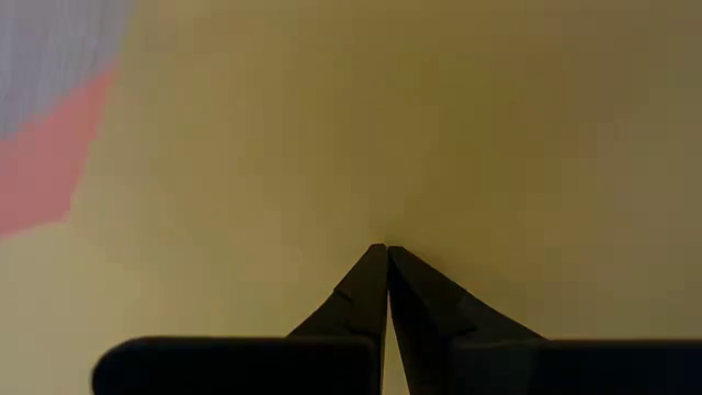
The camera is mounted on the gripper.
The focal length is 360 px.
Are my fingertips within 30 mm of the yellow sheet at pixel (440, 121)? No
